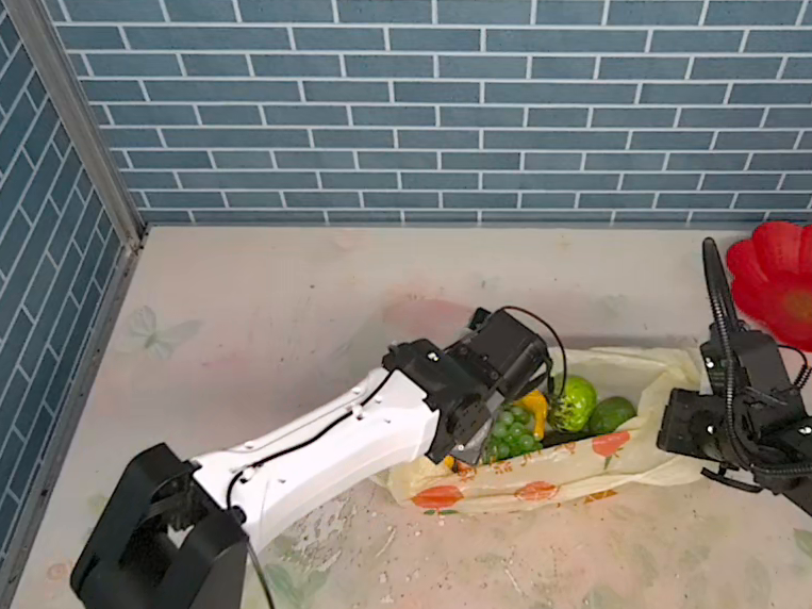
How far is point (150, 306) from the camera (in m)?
1.14
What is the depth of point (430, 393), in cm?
59.6
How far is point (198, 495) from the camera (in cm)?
47.5
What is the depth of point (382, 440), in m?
0.56
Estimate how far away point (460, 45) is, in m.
1.02
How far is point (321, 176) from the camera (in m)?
1.20
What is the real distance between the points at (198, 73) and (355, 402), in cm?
68.9
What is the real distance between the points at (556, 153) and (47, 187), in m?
0.70
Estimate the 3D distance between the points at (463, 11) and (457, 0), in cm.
1.6
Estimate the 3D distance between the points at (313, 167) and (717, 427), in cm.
72.7
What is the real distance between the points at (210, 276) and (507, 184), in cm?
47.2
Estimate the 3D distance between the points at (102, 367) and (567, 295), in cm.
66.3
